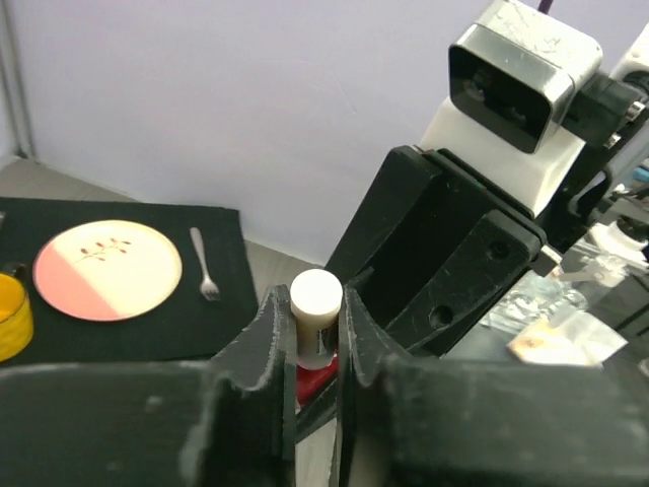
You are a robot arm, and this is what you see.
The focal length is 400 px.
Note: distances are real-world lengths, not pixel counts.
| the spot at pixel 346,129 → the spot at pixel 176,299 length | 40.0 centimeters |
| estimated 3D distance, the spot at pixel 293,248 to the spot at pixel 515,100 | 72.0 centimeters |
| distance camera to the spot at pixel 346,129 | 68.3 centimeters |
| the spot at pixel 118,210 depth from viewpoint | 73.0 centimeters |
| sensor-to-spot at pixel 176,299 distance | 64.4 centimeters |
